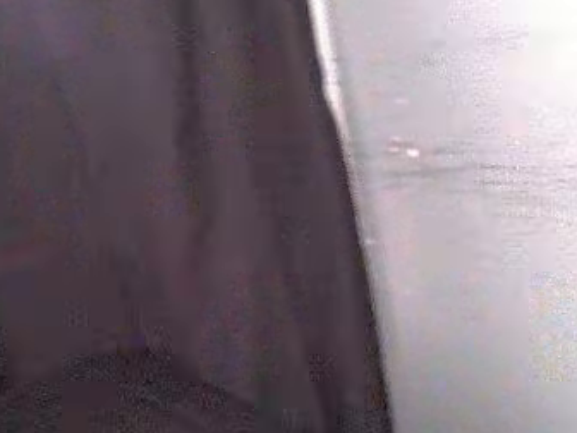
The direct distance between the surface at x=402, y=414 and the surface at x=476, y=334 works out to 193 millimeters.
From the viewpoint of this photo, the surface at x=402, y=414 is 930 millimeters away.
The photo places the surface at x=572, y=102 at a depth of 651 millimeters.
Comparing how far the surface at x=473, y=107 and the surface at x=232, y=222 are from the camera, the nearer is the surface at x=473, y=107.
